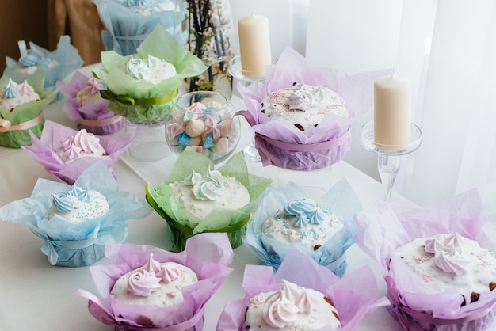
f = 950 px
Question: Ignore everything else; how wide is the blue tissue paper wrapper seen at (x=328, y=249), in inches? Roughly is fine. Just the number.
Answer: 6

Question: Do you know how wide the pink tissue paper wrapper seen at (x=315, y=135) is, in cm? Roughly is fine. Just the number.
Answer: 23

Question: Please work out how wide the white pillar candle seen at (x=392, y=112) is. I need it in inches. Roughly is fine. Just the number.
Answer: 2

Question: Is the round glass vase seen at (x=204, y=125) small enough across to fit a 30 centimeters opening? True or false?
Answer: True

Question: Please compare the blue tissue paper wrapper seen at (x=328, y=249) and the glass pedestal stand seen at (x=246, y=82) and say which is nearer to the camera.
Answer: blue tissue paper wrapper

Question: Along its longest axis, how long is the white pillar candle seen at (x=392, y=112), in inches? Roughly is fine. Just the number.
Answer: 4

